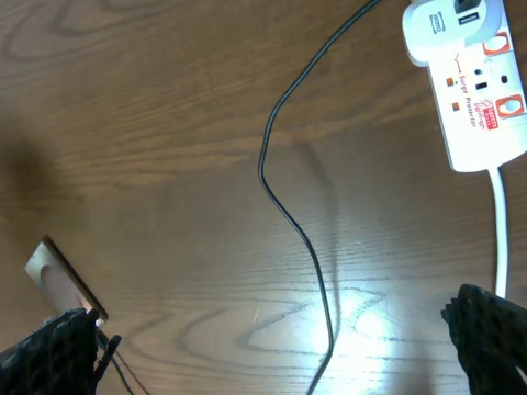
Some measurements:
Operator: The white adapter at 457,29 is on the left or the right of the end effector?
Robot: Right
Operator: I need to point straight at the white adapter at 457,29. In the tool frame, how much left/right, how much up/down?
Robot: 15.2 centimeters to the right; 7.5 centimeters up
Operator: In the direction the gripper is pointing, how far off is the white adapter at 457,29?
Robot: 23.4 centimeters
